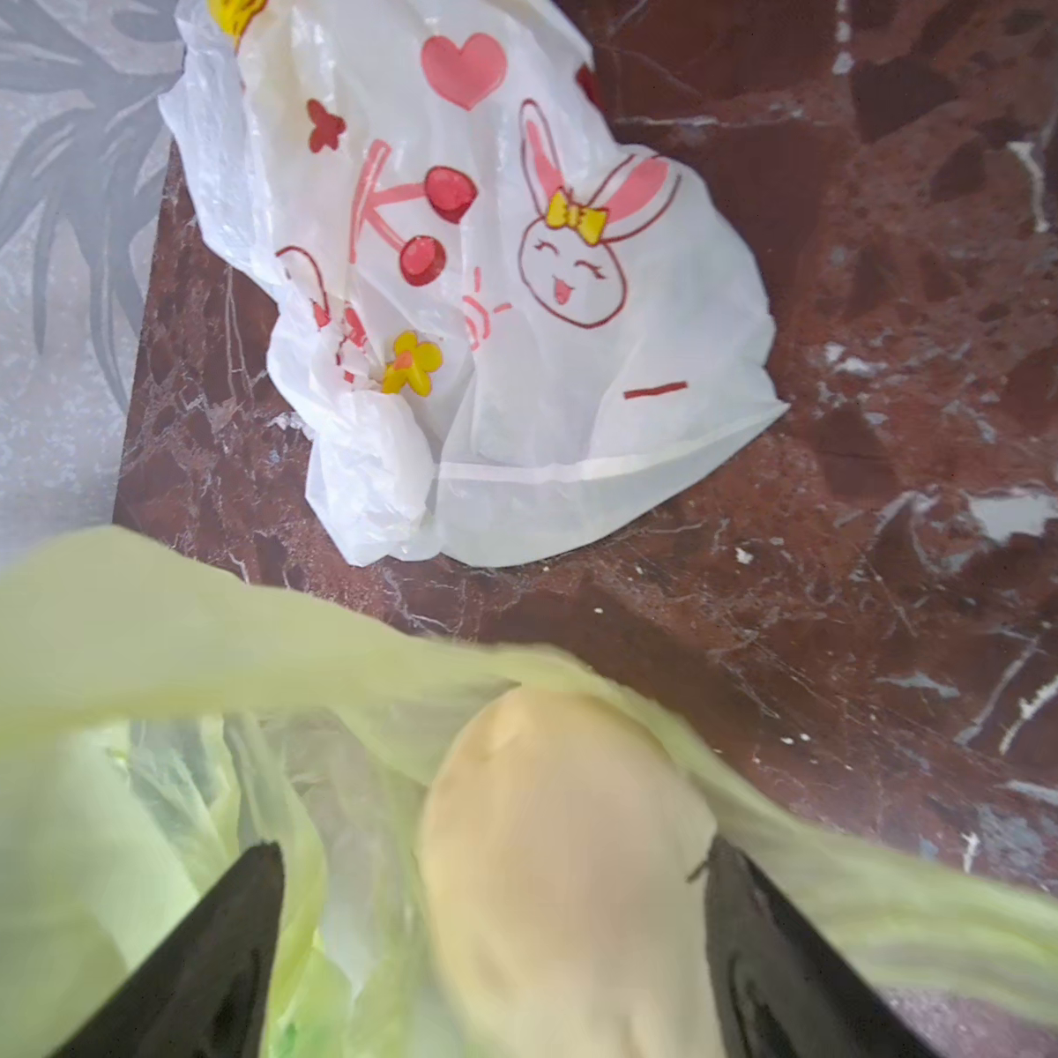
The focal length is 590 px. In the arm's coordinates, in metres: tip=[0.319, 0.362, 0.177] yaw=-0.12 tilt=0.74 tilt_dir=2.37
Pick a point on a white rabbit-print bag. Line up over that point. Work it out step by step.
White rabbit-print bag: pixel (487, 275)
Going straight down, the gripper lands at: (743, 659)
Offset right in the picture ≈ -0.095 m
Offset up in the picture ≈ 0.143 m
Picture right, in the arm's axes = (cos(yaw), sin(yaw)) = (cos(-0.12), sin(-0.12)) = (0.993, -0.120)
Picture up, in the arm's axes = (-sin(yaw), cos(yaw)) = (0.120, 0.993)
Move = offset right × picture right + offset up × picture up = -0.095 × (0.993, -0.120) + 0.143 × (0.120, 0.993) = (-0.077, 0.153) m
Target = tip + move = (0.319, 0.362) + (-0.077, 0.153) = (0.242, 0.515) m
Length of the move = √((-0.077)² + 0.153²) = 0.171 m
Already lined up (within 0.02 m)? 0.171 ≥ 0.02, so no
